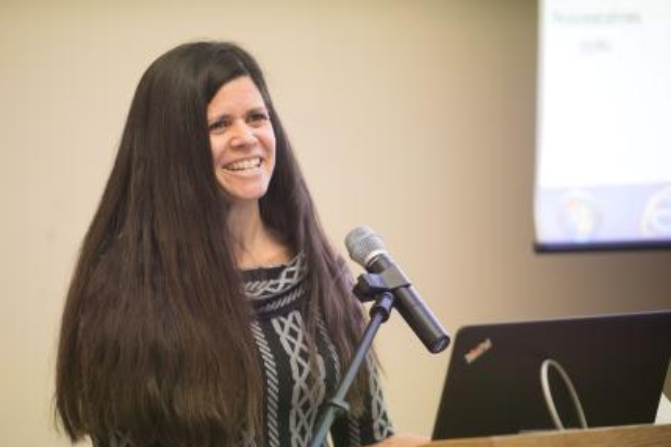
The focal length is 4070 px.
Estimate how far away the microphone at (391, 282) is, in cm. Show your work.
Edge pixels: (351, 230), (438, 353)
Real size across the view ≈ 21.5 cm
Size in the image = √((438 − 351)² + (353 − 230)²) = 151 px
Depth = focal length × real size ÷ size in the image = 4070 × 21.5 ÷ 151 = 579.5 cm
